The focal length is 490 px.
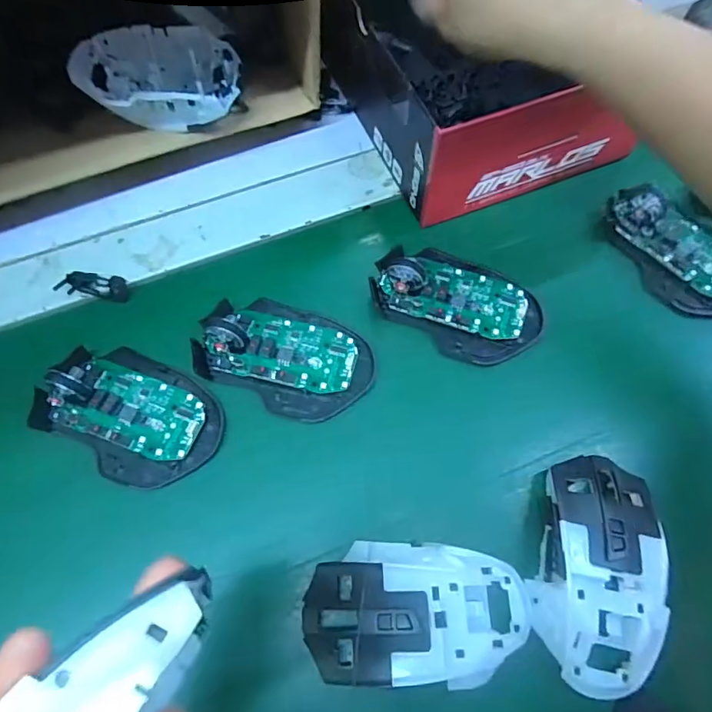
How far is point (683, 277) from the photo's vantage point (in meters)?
0.346

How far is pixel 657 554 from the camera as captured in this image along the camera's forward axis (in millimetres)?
252

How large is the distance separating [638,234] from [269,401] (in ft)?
0.944

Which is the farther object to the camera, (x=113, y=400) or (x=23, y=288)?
(x=23, y=288)

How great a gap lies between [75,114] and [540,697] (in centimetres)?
48.6

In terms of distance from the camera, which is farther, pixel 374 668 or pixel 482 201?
pixel 482 201

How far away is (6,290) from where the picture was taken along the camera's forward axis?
353mm

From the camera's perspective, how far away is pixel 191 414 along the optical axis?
30.7 centimetres

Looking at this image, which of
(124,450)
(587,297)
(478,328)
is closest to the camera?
(124,450)

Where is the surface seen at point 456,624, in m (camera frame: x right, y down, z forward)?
(0.049, 0.131, 0.240)

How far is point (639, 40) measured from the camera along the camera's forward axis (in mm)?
229

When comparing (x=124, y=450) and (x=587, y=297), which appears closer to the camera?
(x=124, y=450)

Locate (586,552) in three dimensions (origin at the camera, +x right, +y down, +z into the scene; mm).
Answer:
(117, 100, 250)

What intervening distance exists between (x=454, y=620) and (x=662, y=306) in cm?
26.0

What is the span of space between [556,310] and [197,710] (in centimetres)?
34.2

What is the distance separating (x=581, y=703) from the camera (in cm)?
25.5

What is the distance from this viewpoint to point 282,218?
1.243 feet

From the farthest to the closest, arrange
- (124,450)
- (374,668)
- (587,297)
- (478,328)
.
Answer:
(587,297)
(478,328)
(124,450)
(374,668)

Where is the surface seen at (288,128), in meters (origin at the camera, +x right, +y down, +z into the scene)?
(-0.057, -0.191, 0.414)

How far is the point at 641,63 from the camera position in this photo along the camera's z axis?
23.3 centimetres

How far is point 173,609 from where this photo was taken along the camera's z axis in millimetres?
136

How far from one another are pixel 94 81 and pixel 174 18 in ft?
0.240

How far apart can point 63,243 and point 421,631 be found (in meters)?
0.361
